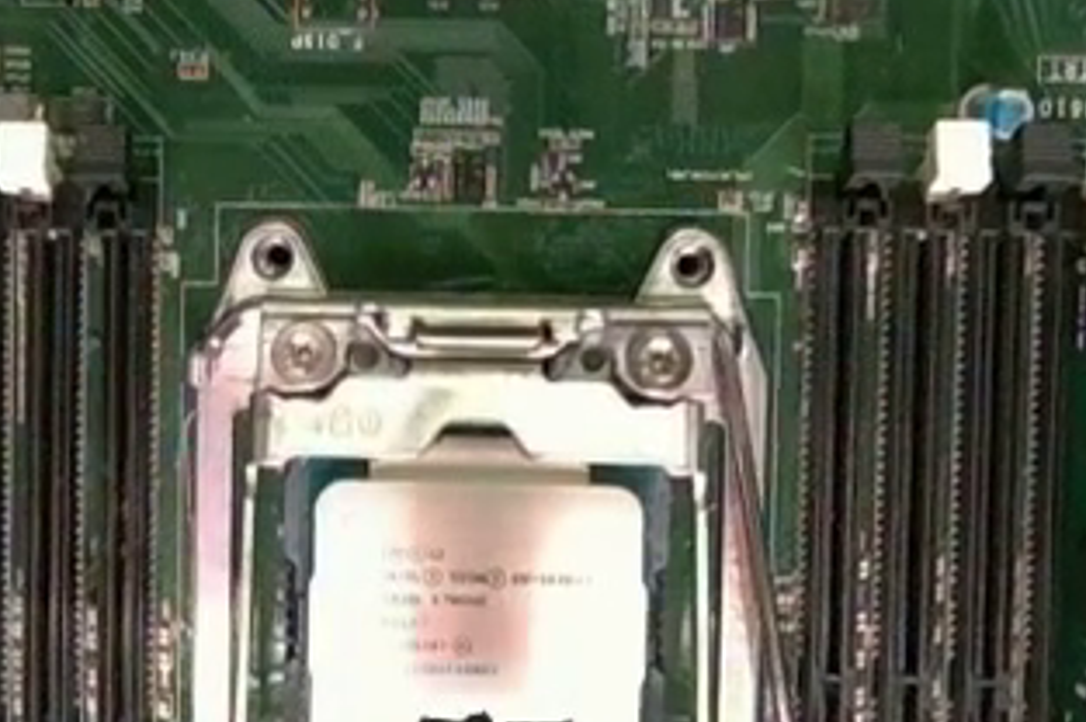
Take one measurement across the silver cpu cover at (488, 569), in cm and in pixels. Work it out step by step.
Physical span ≈ 7.6 cm
Endpoints: (196, 569), (768, 569)
Span in the image = 768 − 196 = 572 px
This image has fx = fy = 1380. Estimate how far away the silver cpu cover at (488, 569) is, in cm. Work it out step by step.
Depth = focal length × physical span ÷ span in the image = 1380 × 7.6 ÷ 572 = 18.3 cm
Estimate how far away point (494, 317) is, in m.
0.179
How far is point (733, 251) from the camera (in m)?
0.183
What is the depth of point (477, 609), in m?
0.177
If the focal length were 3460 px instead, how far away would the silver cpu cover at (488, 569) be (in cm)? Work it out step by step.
Depth = focal length × physical span ÷ span in the image = 3460 × 7.6 ÷ 572 = 46.0 cm
